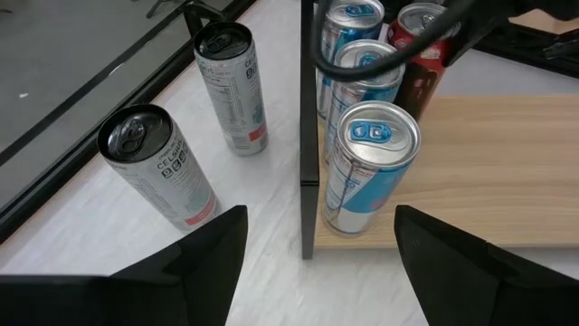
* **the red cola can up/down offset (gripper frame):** 3.7 inches up
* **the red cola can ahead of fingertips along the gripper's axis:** 7.7 inches
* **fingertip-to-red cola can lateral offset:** 4.1 inches right
